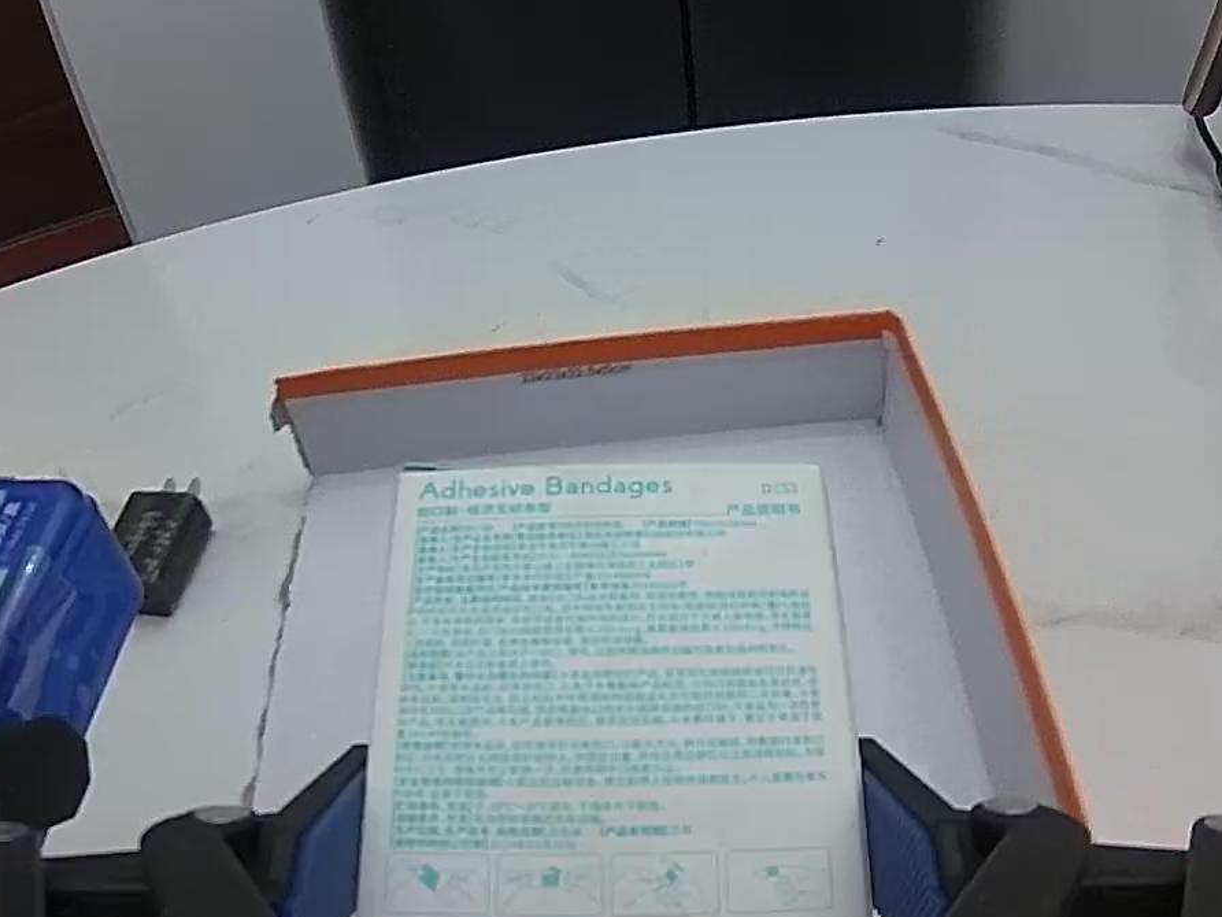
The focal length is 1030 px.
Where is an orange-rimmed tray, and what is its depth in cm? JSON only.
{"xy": [926, 584], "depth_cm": 32.4}
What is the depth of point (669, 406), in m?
0.37
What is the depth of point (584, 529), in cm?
14.2
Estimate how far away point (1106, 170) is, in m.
0.50
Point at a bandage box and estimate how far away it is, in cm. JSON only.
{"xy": [607, 695], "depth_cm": 12.9}
